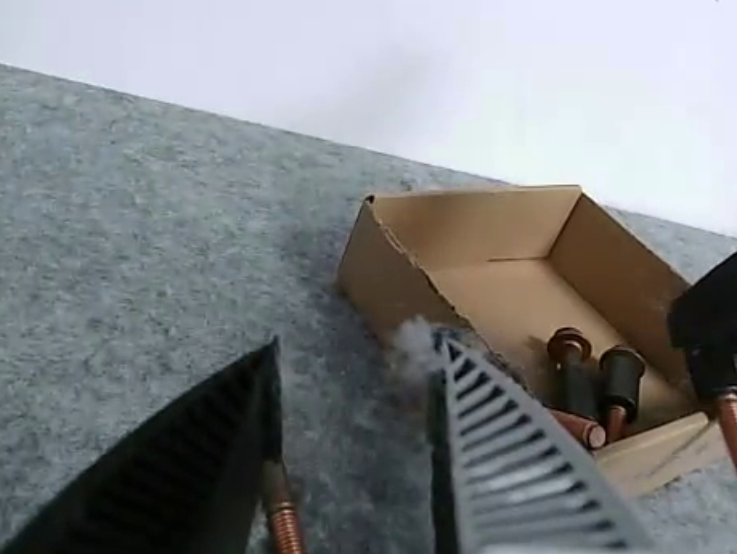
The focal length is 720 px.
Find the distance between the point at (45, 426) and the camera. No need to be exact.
Estimated at 24 cm.
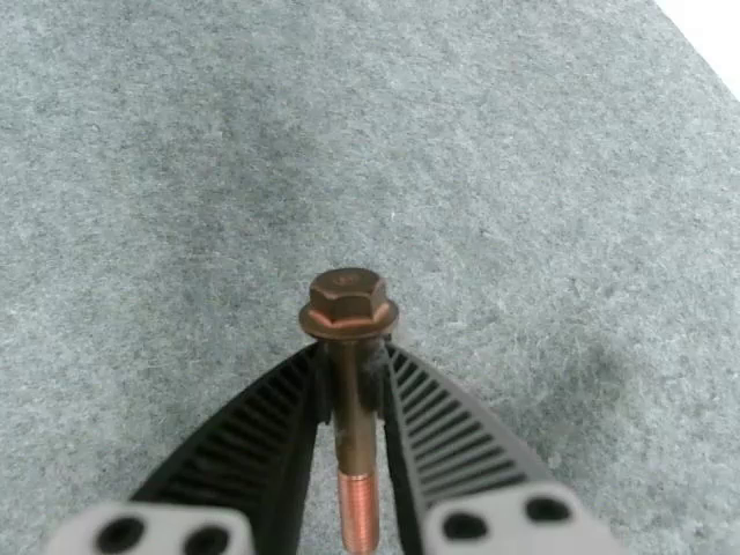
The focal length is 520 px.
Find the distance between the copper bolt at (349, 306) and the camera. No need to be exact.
Estimated at 11 cm.
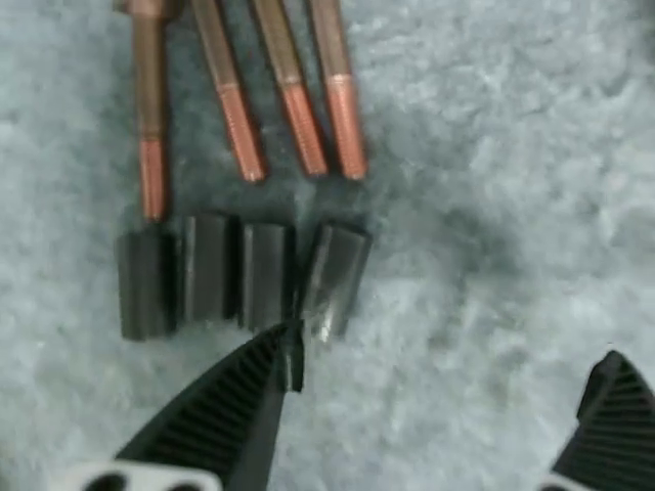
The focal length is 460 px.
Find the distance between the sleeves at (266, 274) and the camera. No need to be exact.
Estimated at 14 cm.
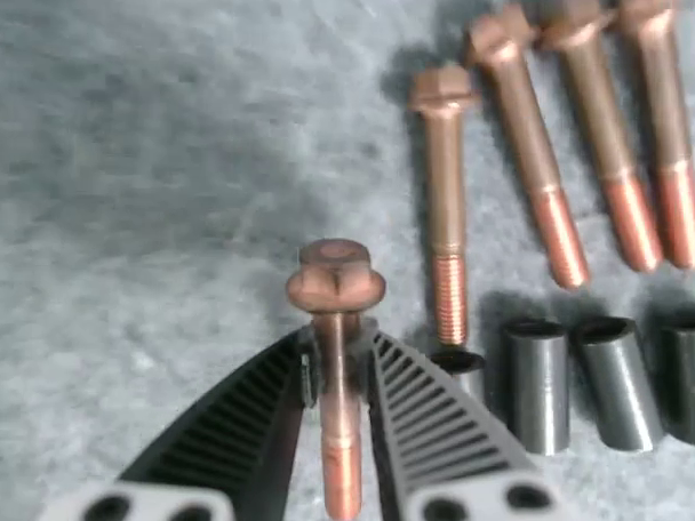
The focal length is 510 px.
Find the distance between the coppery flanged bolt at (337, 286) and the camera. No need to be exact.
Estimated at 11 cm.
